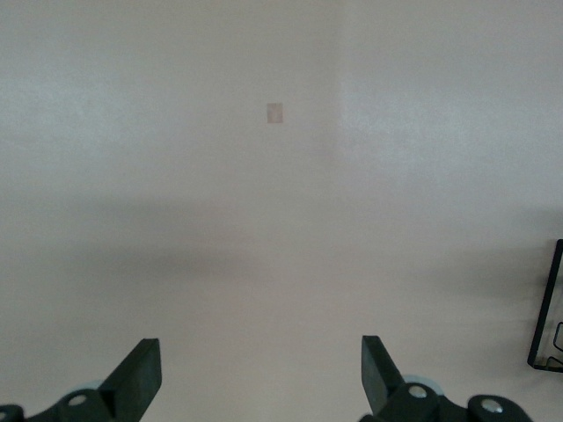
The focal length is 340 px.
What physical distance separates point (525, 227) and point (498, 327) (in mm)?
176

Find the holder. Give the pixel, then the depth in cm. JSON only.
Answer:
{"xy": [544, 307], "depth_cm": 56.6}

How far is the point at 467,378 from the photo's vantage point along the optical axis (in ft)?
1.932

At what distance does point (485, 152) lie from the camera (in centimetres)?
52.7

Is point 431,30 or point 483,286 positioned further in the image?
point 483,286

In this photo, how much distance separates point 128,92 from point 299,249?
35.7cm

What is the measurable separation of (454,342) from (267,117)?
0.487 m

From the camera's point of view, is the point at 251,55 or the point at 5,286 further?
the point at 5,286

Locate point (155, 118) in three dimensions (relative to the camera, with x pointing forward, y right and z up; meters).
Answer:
(0.519, -0.197, 0.148)

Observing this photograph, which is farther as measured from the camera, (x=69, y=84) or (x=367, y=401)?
(x=367, y=401)

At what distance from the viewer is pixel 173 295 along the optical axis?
0.565 m

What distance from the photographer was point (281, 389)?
0.592m

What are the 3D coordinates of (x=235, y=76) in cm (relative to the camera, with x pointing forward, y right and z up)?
(51.0, -7.3, 20.7)

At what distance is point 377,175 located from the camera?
53.3 centimetres

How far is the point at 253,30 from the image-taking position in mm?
499

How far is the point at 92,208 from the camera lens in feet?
1.778

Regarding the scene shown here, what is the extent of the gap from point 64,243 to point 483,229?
2.230 ft

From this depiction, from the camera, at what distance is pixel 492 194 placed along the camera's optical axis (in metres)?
0.538
